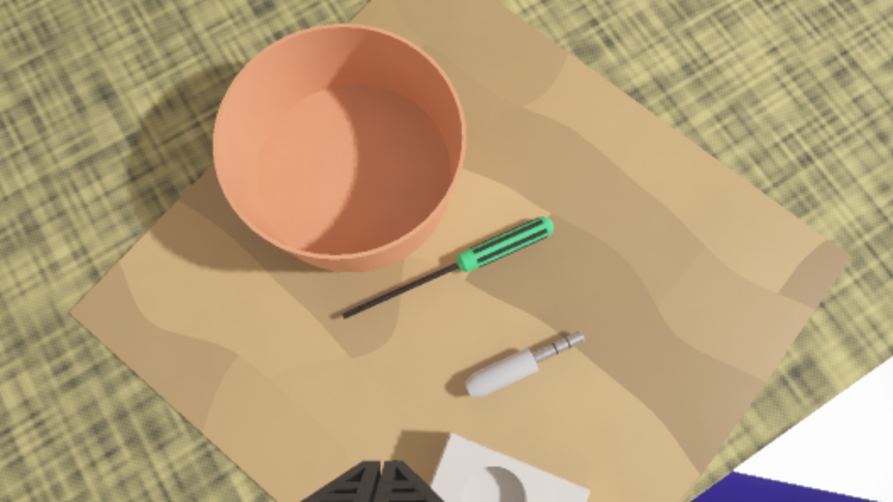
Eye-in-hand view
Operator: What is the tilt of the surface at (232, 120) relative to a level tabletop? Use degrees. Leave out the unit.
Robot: 85
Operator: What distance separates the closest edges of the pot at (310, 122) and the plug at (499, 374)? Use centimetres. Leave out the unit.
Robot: 7.3
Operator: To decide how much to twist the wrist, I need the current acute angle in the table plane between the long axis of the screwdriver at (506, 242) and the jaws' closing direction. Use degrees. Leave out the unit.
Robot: 24
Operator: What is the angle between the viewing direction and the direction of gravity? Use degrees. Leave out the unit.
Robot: 13
